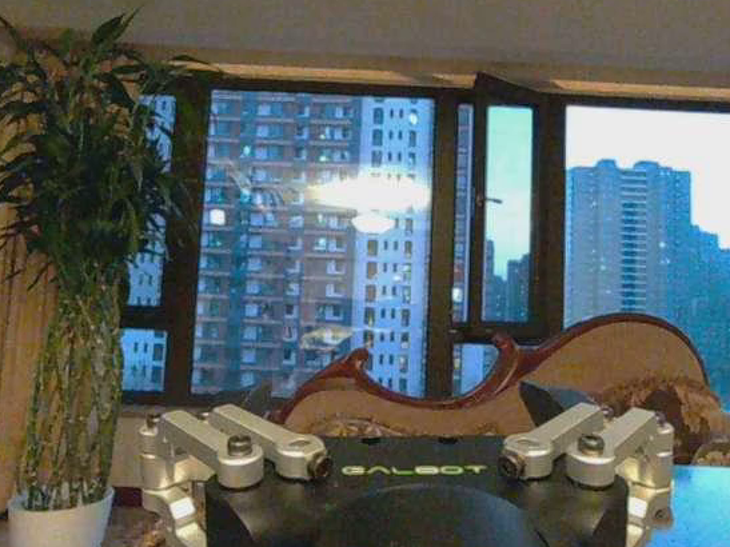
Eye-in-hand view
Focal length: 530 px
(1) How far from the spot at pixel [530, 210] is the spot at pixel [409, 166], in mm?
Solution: 682 millimeters
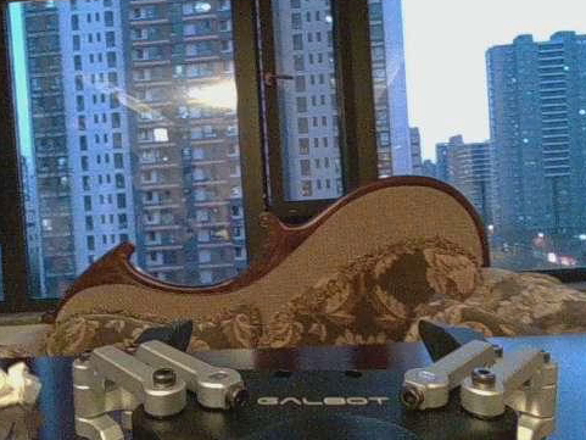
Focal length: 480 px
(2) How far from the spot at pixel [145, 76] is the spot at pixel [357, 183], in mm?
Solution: 1250 millimeters
